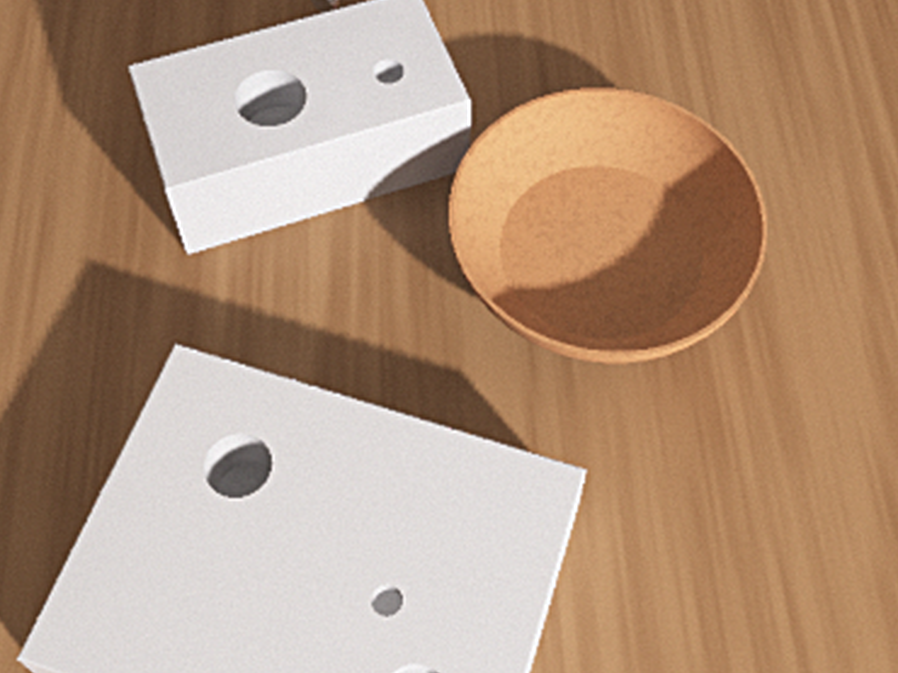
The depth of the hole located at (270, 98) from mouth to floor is 18 mm.
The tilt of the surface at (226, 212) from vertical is 0°.
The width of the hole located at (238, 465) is 17 mm.
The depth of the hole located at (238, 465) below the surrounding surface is 19 mm.
